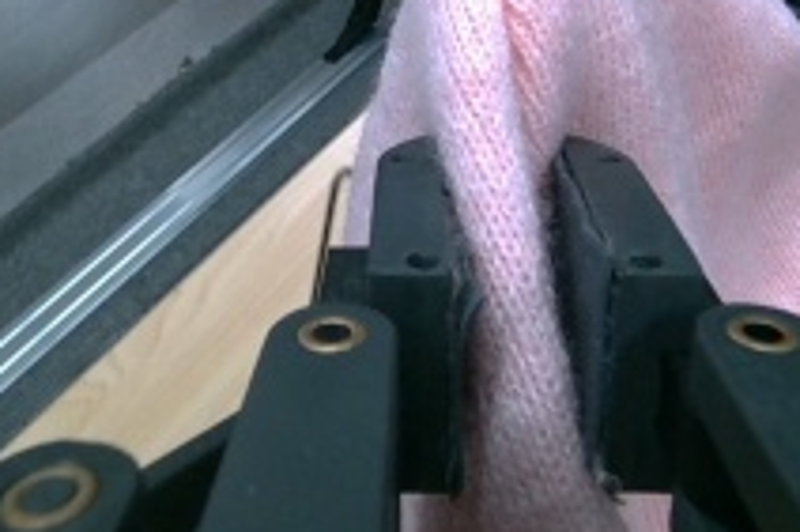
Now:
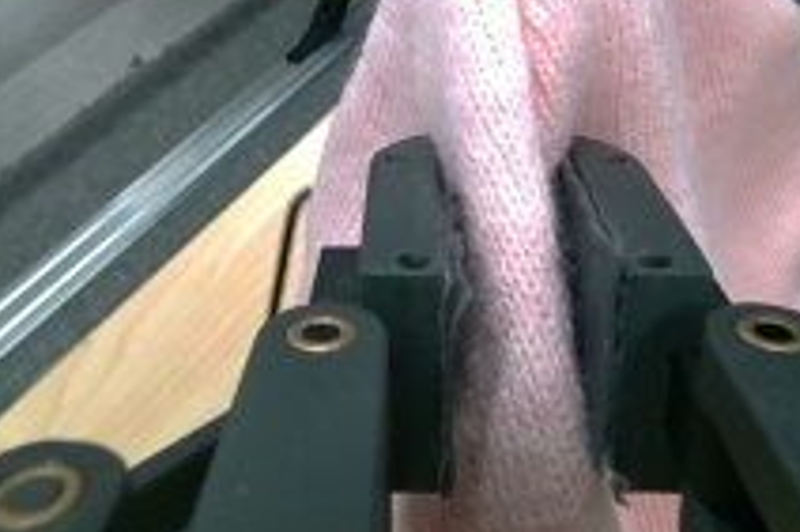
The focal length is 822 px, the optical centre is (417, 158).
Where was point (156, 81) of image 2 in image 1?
[205, 79]
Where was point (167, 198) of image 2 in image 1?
[217, 186]
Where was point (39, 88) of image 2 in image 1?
[100, 87]
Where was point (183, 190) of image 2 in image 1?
[231, 179]
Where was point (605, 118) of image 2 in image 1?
moved
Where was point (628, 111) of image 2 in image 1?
moved
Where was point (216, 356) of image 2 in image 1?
[276, 301]
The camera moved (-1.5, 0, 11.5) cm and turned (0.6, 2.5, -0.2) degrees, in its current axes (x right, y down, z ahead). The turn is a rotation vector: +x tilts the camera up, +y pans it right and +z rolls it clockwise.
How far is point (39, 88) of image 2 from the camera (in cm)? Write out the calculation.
In image 1: (100, 87)
Lens distortion: small
Without the rotation = (100, 87) rotated by (-0.6, -2.5, 0.2) degrees = (59, 93)
Shift in x = 59 - 39 = 20 px
Pixels from centre = 59 - 417 = -358 px
Depth = (focal length * move right - pixels from centre * move ahead) / shift = (822 * (-1.5) - (-358) * 11.5) / 20 = (-1233 - (-4117)) / 20 = 2884 / 20 = 144.2 cm
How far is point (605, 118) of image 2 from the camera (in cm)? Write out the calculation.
In image 1: it moved, so can't triangulate
Depth by eye ~ 11.8 cm
